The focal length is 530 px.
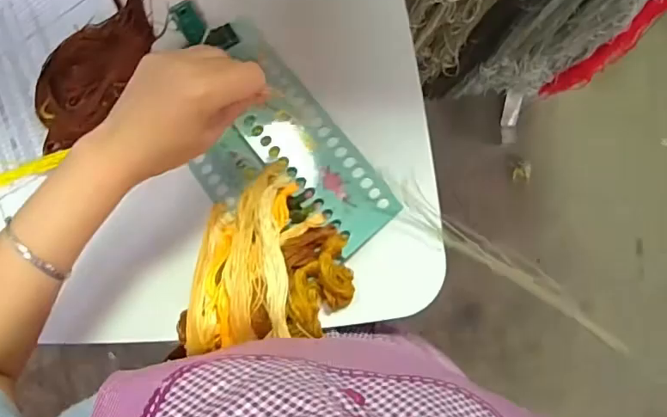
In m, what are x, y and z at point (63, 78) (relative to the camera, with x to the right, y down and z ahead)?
(-0.263, -0.124, 0.456)

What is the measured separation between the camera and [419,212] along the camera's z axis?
51.8 cm

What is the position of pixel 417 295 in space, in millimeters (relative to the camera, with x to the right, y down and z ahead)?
(82, 86, 509)

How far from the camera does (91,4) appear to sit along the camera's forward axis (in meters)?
0.487

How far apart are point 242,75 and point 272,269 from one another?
0.188m

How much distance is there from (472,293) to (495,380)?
11.67 inches

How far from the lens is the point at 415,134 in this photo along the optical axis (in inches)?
20.60

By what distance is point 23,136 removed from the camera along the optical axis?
491 mm

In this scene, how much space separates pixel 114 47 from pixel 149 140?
189mm

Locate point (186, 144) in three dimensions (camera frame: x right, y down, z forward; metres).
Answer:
(-0.101, -0.043, 0.351)

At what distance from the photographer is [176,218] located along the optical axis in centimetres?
49.4

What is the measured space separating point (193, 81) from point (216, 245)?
0.640 ft

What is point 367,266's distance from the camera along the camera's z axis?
0.509m

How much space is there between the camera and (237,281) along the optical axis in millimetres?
461

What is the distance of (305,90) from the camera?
51.3 cm

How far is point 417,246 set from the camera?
0.514 metres
